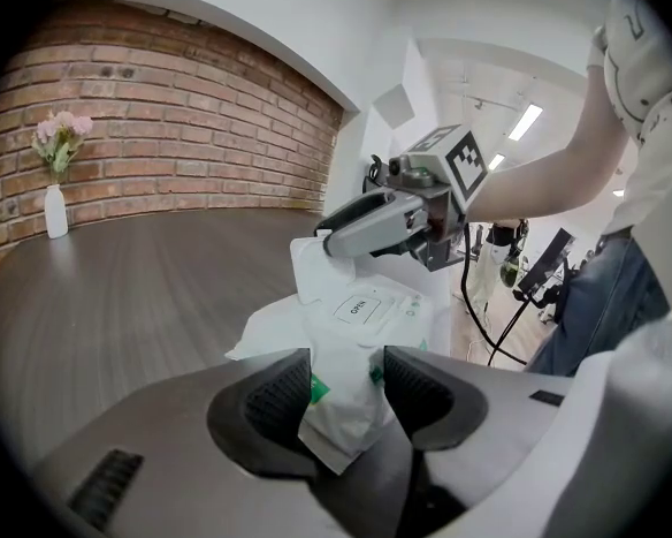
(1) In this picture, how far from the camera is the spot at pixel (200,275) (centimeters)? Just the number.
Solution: 21.5
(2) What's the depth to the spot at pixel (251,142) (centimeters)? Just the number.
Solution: 59.1
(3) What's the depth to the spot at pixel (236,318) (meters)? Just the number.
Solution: 0.168
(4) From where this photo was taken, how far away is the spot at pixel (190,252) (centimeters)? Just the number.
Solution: 26.3
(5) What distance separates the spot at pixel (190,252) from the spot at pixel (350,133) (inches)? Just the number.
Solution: 42.9
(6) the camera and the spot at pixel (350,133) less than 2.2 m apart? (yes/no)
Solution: Yes.
